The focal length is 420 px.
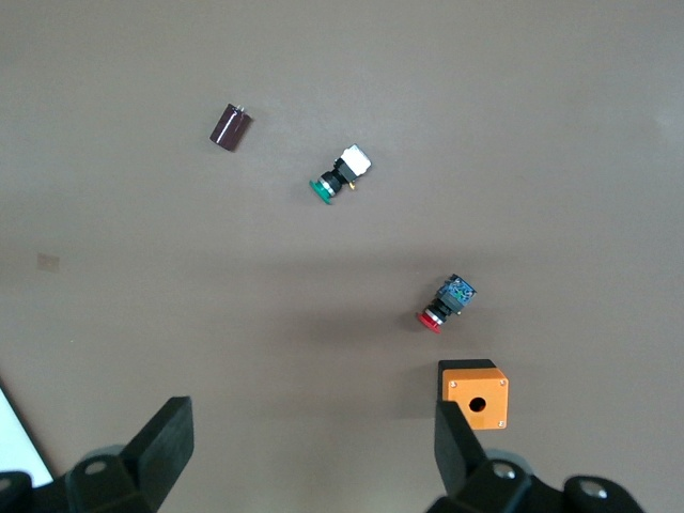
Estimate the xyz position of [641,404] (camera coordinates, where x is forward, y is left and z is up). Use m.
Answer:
(0.595, -0.432, -0.213)

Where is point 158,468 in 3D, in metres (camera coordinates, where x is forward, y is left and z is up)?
(0.123, 0.056, -0.063)

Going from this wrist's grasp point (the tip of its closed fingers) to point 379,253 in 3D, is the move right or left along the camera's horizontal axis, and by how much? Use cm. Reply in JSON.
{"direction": "right", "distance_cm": 5.8}

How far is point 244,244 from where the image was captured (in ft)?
1.84

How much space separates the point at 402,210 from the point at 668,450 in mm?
535

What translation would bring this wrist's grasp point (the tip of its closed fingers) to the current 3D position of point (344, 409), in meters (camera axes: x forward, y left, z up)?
(0.439, -0.011, -0.162)

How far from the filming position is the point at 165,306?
578mm

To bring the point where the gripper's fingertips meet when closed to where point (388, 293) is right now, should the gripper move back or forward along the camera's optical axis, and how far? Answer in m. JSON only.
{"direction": "forward", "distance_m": 0.407}

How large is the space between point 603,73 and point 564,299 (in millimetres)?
297

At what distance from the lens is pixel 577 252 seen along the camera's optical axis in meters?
0.56

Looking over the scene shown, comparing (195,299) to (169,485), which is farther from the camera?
(195,299)

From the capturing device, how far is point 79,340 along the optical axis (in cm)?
58.8

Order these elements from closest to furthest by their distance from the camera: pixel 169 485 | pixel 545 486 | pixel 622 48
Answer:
pixel 545 486
pixel 169 485
pixel 622 48

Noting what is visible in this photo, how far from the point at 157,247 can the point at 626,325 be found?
66.1cm

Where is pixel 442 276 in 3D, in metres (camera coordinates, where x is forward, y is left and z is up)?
(0.566, -0.134, -0.025)

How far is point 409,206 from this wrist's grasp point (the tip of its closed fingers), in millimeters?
418

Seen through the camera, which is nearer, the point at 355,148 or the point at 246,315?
the point at 355,148

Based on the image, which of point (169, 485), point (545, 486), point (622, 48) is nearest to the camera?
point (545, 486)

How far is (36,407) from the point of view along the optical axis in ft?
1.99

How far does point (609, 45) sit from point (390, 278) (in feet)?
1.32

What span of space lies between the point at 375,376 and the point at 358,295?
123 millimetres

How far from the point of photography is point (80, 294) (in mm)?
576

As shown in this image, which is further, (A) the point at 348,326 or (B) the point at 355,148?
(A) the point at 348,326

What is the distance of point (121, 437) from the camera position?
2.018 feet

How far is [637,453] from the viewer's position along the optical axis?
0.61 metres

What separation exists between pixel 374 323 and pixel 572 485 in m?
0.48

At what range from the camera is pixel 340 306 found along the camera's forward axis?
0.57m
